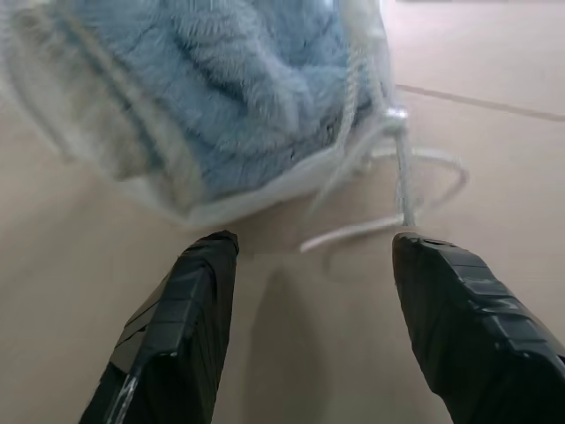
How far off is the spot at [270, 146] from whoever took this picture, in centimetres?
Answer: 11.1 cm.
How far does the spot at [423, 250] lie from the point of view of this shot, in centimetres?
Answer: 7.9 cm.
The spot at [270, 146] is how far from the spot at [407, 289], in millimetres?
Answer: 59 mm.
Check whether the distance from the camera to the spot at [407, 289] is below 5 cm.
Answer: No.
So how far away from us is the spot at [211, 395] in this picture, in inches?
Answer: 2.7 in.
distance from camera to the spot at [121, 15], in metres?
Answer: 0.091 m.
